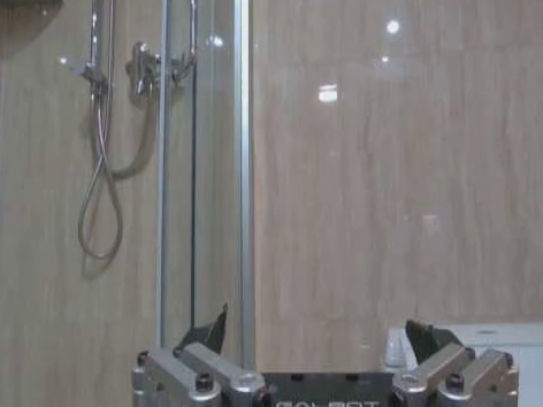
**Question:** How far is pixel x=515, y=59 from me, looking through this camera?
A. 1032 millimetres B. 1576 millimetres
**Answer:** A

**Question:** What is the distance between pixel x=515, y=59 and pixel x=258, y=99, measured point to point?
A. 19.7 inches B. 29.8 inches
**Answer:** B

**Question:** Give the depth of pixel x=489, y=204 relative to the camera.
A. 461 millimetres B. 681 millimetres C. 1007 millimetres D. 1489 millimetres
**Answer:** C

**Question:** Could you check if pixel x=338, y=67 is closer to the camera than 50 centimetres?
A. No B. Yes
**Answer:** A

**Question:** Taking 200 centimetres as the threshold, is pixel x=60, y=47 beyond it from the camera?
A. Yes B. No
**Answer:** B

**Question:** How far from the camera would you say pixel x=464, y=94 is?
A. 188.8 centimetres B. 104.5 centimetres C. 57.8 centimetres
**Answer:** B

